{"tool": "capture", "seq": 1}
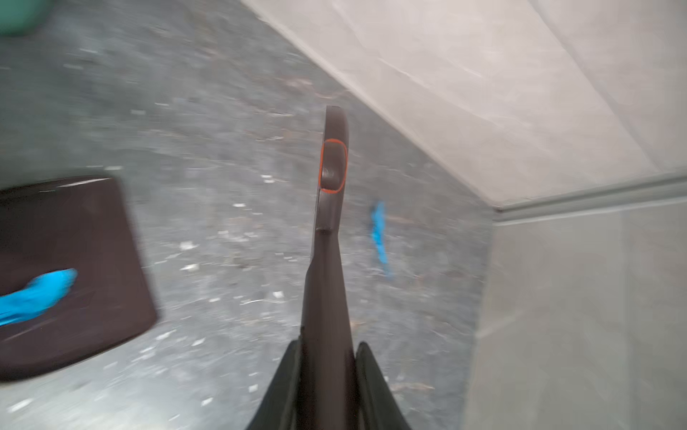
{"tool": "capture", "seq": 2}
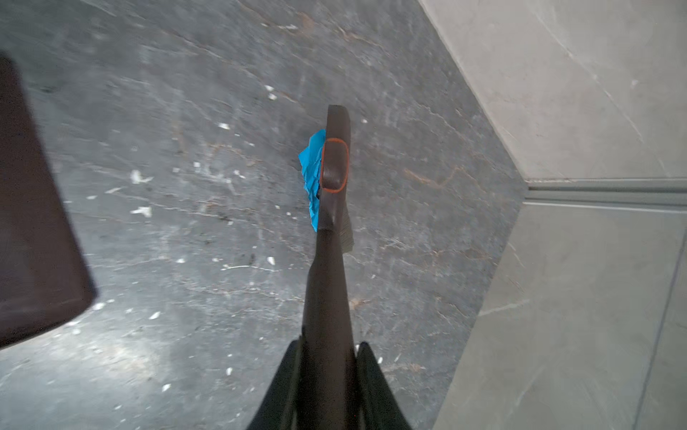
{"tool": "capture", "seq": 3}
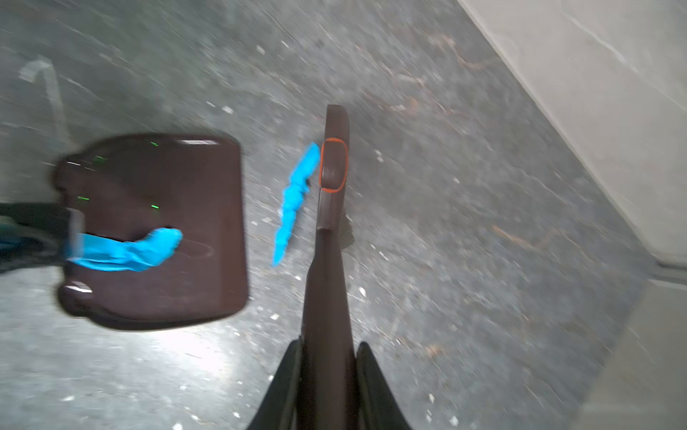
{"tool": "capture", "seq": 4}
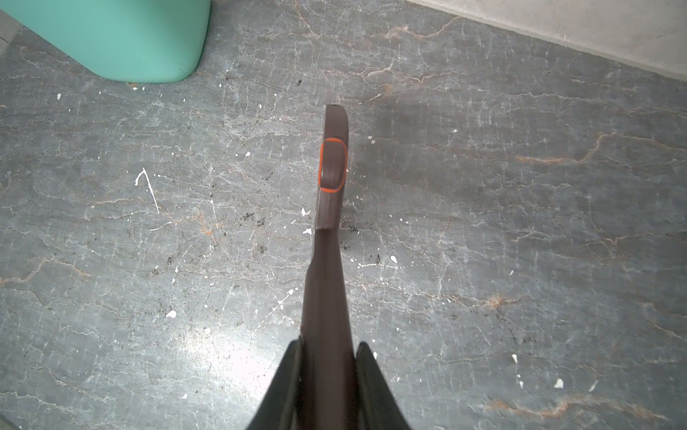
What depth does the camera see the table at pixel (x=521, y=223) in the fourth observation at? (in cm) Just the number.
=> 28.7
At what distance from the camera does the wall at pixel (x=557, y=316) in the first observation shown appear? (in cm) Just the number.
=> 41.6
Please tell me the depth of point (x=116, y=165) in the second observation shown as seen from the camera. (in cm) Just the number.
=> 17.7
